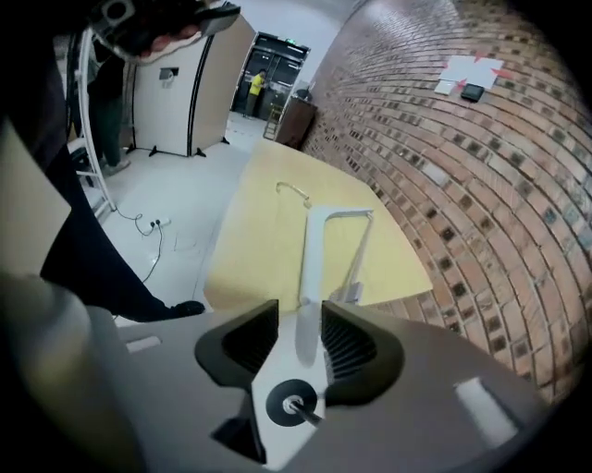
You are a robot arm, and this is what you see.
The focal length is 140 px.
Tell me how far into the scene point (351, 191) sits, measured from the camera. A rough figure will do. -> approx. 0.49 m
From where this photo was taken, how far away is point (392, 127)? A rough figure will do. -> approx. 0.58 m
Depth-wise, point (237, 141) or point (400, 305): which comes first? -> point (400, 305)
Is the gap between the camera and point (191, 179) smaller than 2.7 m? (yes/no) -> yes
